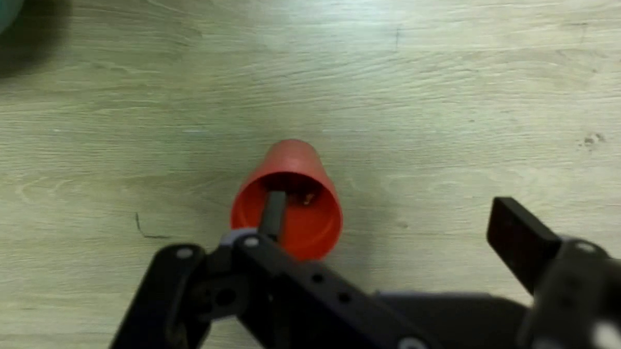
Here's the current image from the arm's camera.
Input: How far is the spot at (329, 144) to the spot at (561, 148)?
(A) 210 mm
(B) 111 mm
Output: A
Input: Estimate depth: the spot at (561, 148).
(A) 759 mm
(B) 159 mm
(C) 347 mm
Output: C
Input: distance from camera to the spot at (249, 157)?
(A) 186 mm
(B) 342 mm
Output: B
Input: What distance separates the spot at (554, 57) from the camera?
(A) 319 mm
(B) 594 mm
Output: A
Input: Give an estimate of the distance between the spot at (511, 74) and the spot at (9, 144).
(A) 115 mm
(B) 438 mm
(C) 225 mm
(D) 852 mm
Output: B
